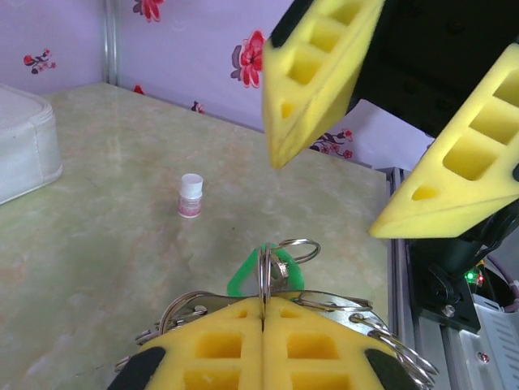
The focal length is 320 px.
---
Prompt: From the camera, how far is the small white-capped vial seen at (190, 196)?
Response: Depth: 388 millimetres.

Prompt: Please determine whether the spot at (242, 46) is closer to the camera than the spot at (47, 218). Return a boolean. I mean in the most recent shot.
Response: False

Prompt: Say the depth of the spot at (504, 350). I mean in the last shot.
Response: Depth: 325 millimetres.

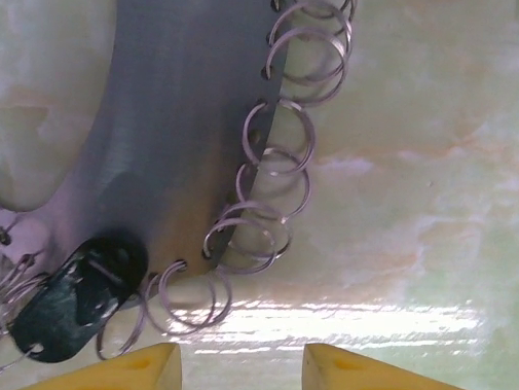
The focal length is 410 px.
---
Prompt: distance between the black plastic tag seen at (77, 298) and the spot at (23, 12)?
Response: About 86 millimetres, straight-line.

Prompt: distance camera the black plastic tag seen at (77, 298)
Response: 115 millimetres or so.

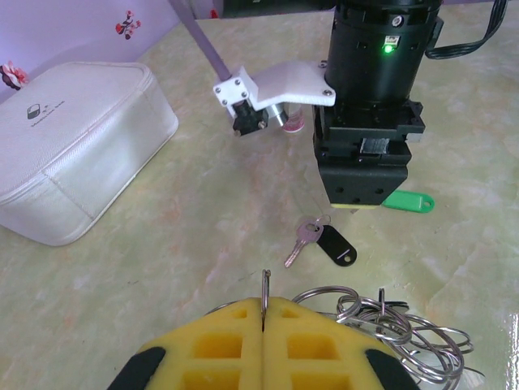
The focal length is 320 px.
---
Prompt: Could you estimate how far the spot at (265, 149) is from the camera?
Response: I'd estimate 405 millimetres.

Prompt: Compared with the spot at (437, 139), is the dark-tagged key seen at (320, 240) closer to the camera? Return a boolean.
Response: True

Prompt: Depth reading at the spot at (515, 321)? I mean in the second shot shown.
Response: That's 141 millimetres.

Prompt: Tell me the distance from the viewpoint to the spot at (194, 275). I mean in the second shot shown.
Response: Roughly 131 millimetres from the viewpoint.

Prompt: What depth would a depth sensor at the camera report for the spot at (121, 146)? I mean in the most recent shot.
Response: Around 397 millimetres.

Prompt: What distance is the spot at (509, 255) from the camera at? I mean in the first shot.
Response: Around 481 millimetres.

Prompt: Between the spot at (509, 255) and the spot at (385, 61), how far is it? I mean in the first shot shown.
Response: About 496 millimetres apart.

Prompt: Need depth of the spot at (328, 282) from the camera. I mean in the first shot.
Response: Roughly 359 millimetres from the viewpoint.

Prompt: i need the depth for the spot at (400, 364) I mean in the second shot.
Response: It's roughly 141 millimetres from the lens.

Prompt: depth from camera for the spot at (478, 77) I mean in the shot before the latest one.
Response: Roughly 129 millimetres from the viewpoint.

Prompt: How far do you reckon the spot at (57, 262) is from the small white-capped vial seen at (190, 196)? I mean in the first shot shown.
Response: approx 153 millimetres

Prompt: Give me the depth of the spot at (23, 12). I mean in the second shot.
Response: The spot at (23, 12) sits about 117 millimetres away.

